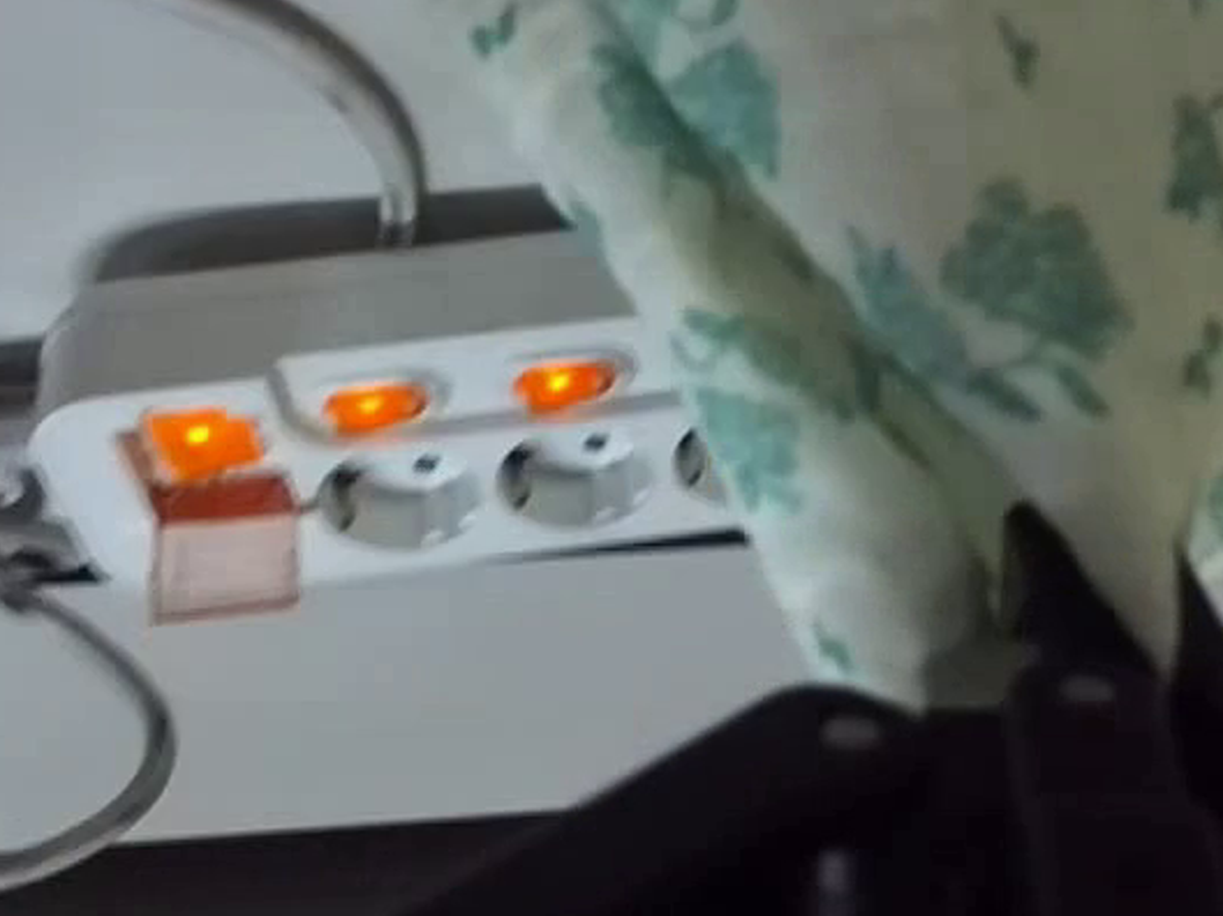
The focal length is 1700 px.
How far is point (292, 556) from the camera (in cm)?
40.6
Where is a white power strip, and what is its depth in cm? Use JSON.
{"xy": [241, 345], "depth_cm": 37.2}
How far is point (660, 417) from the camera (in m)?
0.395
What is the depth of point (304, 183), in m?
0.381
